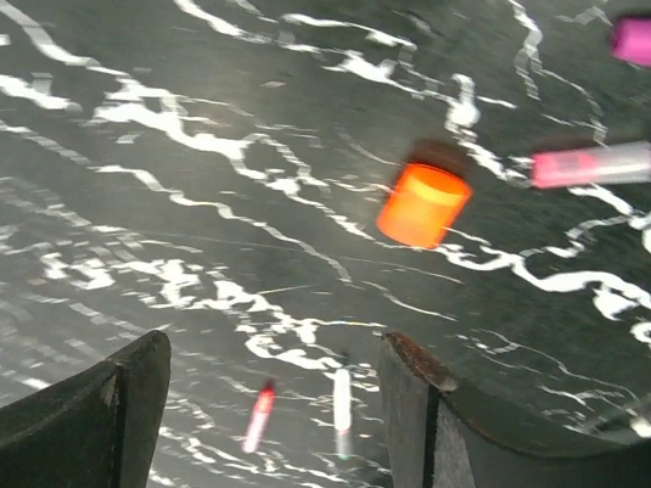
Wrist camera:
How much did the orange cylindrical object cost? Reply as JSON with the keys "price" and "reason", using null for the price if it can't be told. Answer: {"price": null, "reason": "The photo doesn't show what the orange object cost."}
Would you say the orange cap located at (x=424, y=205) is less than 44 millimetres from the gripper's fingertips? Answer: no
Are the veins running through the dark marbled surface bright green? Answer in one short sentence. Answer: No, the veins in the dark surface are white.
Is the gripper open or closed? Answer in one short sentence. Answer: The gripper is open, with a wide gap between its two dark fingers.
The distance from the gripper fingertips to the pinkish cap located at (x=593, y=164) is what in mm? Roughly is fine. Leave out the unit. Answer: 137
